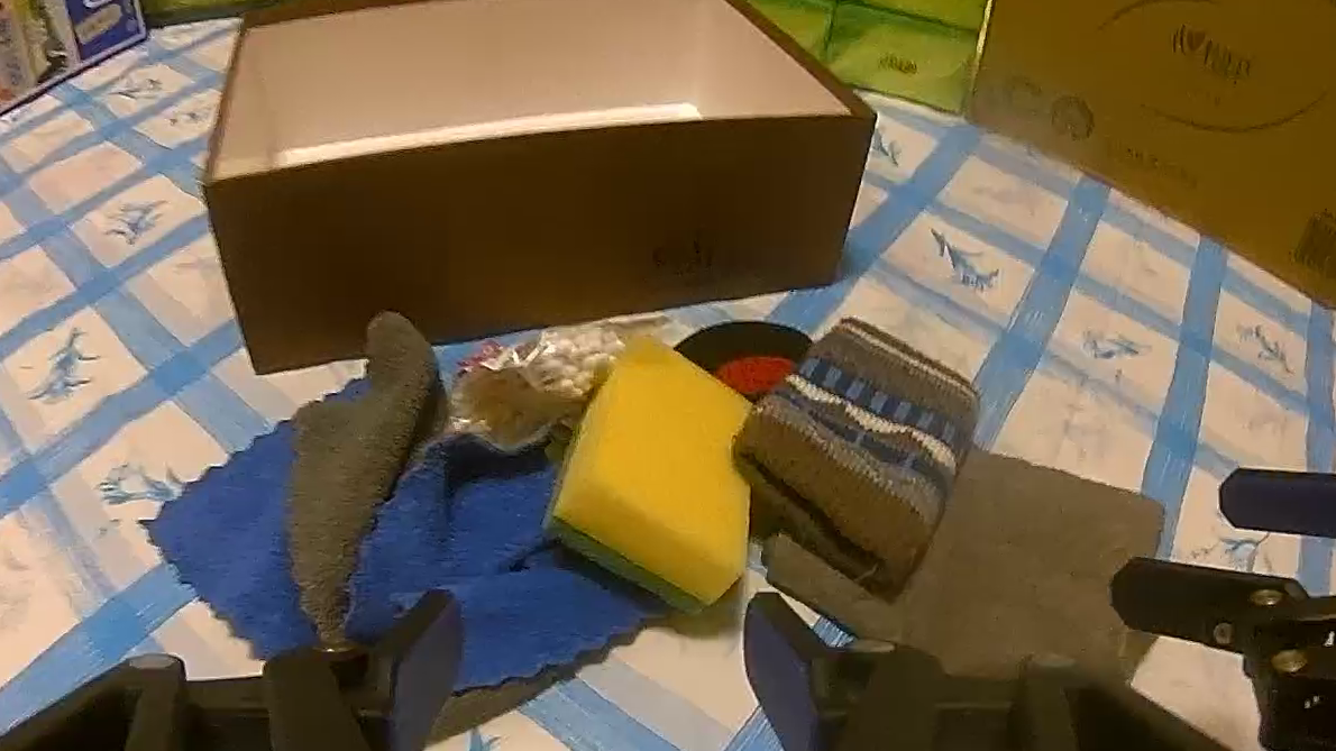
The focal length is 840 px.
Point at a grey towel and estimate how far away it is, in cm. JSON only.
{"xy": [350, 448], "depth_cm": 35.9}
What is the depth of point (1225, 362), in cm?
46.3
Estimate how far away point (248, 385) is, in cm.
41.5
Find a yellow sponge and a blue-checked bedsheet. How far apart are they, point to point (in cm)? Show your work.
Yellow sponge: at (650, 498), depth ≈ 29.7 cm
Blue-checked bedsheet: at (33, 353), depth ≈ 42.5 cm
Offset in the image plane ≈ 37.1 cm
Depth offset = 42.5 − 29.7 = 12.8 cm
Total distance = √(offset in the image plane² + depth offset²) = √(37.1² + 12.8²) = 39.2 cm
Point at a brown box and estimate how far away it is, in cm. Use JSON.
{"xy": [482, 159], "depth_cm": 37.0}
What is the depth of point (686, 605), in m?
0.310
